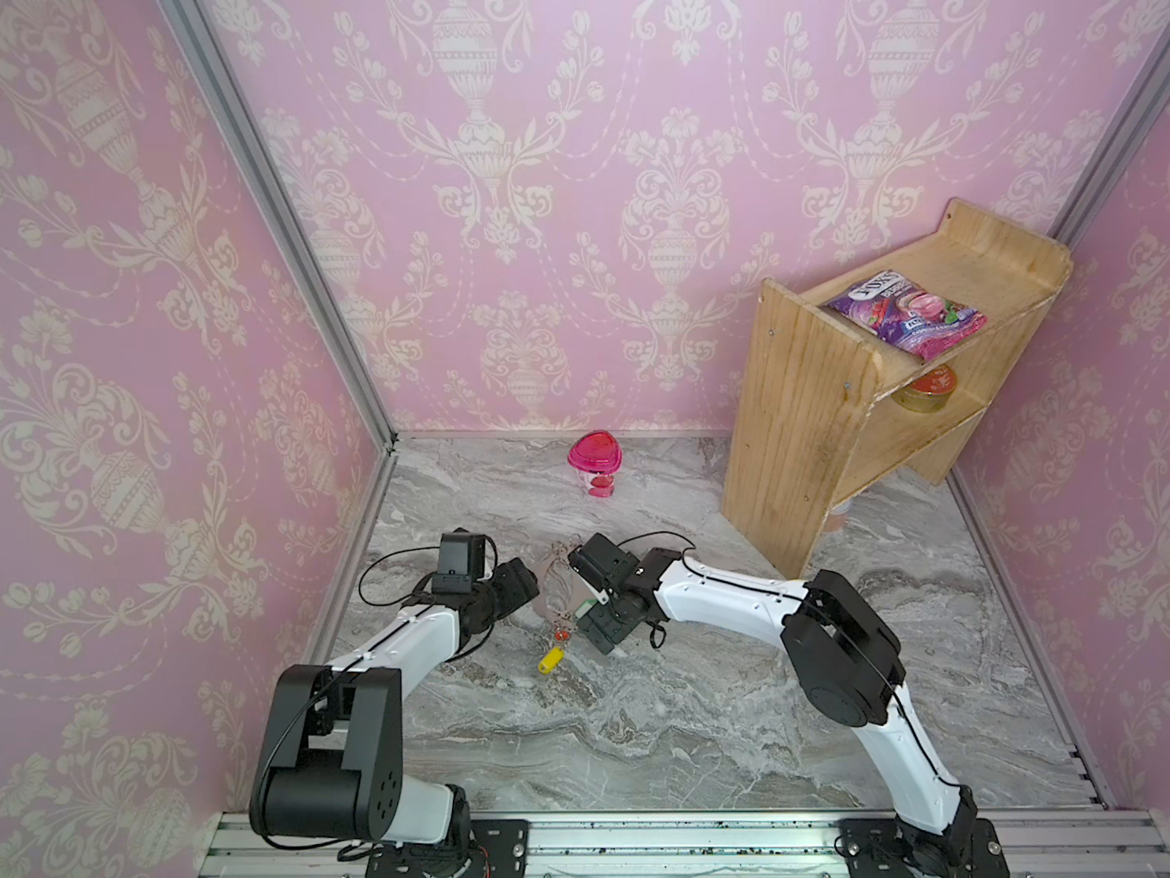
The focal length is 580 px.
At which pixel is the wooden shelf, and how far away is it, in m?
(823, 416), 0.754 m
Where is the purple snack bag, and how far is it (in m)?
(897, 311), 0.731 m
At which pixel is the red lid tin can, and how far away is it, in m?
(929, 393), 0.949 m
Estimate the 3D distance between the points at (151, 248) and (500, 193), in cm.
45.1
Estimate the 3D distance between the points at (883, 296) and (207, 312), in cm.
88.1
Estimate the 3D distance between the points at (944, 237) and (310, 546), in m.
1.157
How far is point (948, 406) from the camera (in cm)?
98.0
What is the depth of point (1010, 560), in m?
1.064
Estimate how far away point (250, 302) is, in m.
0.850
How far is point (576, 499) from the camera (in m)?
1.129
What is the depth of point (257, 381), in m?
0.873
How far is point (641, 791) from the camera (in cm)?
79.5
